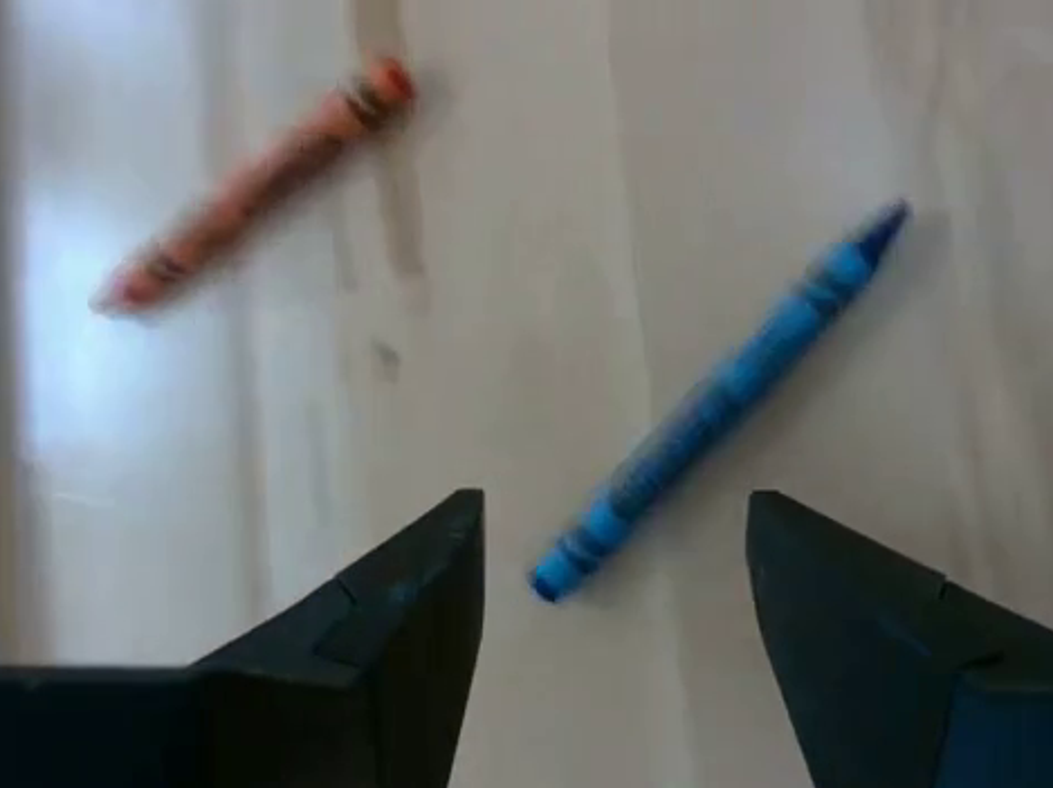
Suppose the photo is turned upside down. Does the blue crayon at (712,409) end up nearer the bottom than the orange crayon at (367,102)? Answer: no
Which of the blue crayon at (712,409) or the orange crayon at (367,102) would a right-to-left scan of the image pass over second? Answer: the orange crayon
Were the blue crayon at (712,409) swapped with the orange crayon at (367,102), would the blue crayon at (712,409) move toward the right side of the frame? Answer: no
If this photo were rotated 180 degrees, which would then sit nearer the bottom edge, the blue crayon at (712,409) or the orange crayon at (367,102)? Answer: the orange crayon
